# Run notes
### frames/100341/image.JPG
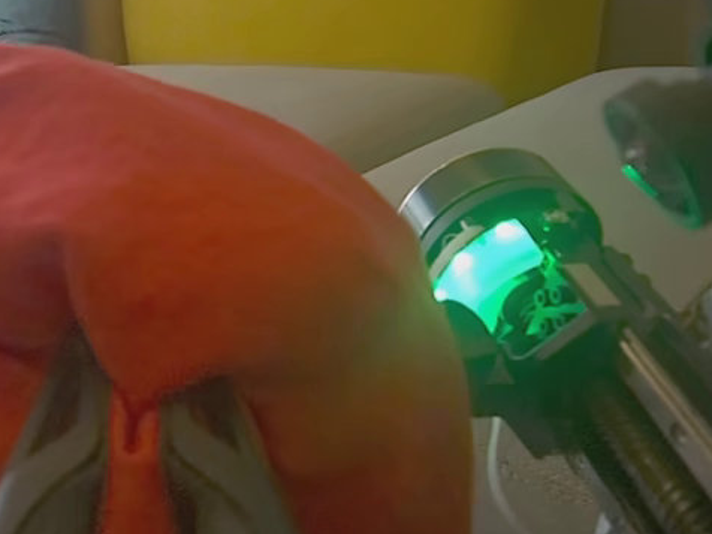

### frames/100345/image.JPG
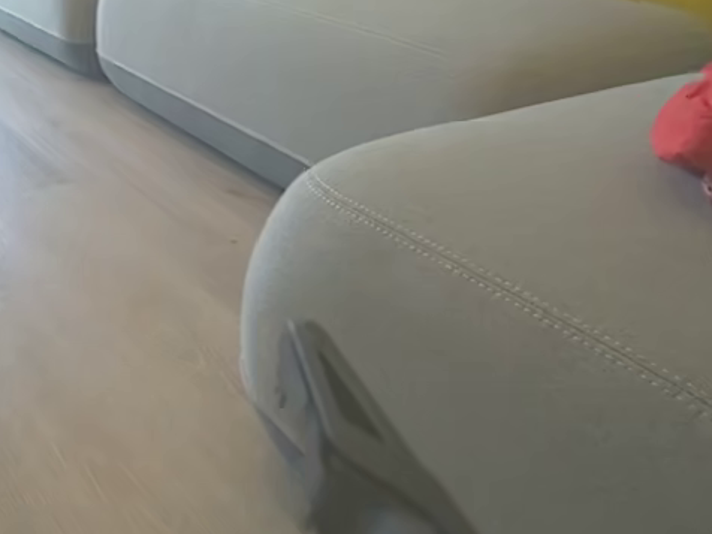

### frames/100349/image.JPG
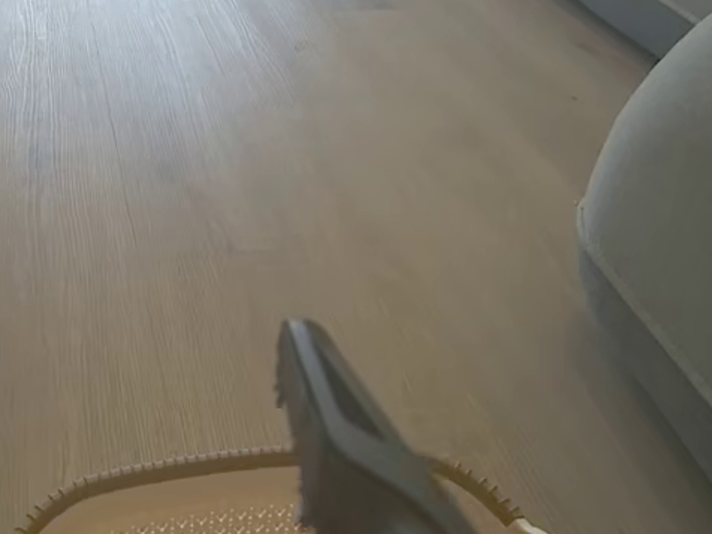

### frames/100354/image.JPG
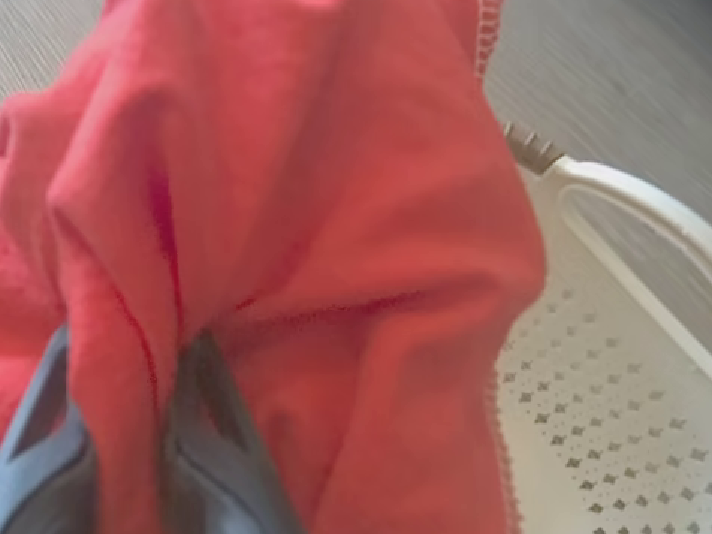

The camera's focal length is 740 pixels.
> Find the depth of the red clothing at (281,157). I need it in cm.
Approx. 9.0 centimeters
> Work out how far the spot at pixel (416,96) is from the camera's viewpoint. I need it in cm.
Approx. 10.0 centimeters
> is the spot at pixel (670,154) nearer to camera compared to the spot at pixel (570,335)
No
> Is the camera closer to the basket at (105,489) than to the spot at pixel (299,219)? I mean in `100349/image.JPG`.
Yes
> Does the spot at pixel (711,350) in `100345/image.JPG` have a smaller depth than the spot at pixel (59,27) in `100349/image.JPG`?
Yes
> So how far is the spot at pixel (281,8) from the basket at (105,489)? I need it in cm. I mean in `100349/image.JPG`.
Approx. 103.2 centimeters
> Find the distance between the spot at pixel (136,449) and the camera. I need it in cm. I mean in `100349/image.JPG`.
Approx. 58.7 centimeters
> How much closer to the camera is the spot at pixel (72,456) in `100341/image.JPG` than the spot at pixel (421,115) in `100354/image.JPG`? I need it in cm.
2.6 centimeters
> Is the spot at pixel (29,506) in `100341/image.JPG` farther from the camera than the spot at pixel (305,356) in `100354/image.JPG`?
No
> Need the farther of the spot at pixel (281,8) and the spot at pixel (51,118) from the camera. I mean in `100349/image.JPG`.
The spot at pixel (281,8)
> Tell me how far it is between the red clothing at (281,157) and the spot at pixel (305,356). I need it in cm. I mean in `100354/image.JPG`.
Approx. 2.5 centimeters
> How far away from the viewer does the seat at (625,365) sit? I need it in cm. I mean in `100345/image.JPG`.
Approx. 44.3 centimeters
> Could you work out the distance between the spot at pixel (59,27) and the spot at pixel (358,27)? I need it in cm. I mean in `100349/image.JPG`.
Approx. 49.1 centimeters
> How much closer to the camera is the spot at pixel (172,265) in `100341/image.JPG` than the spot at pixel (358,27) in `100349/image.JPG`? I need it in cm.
115.0 centimeters
